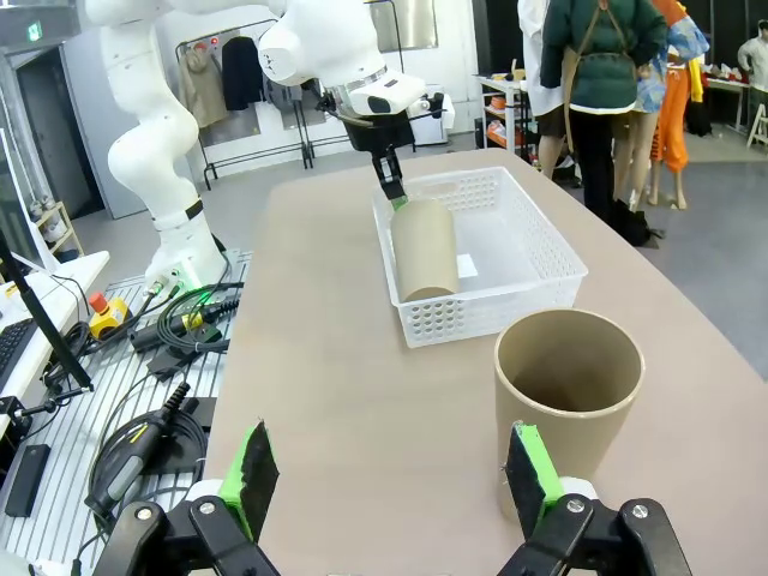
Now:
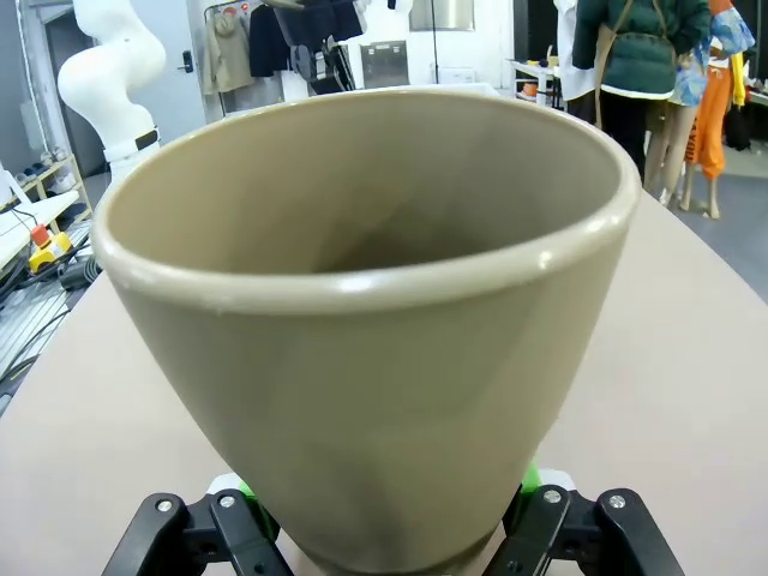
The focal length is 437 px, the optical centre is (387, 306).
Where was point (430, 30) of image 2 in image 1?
[396, 51]
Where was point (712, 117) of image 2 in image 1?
[673, 115]
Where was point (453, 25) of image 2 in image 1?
[416, 44]
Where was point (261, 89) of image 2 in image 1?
[235, 122]
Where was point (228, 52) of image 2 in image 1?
[202, 88]
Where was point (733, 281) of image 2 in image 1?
[691, 308]
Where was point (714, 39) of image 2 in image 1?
[671, 47]
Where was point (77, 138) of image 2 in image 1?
[57, 182]
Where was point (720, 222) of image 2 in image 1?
[687, 212]
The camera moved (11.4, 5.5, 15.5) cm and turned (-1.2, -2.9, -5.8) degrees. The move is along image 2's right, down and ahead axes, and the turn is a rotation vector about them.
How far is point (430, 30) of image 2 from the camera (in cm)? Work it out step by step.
Same point in image 1: (396, 51)
Lens distortion: too large to triangulate
Depth by eye ≈ 322.4 cm
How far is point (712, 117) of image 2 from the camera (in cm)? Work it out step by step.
Same point in image 1: (673, 115)
Lens distortion: too large to triangulate
Depth by eye ≈ 180.9 cm
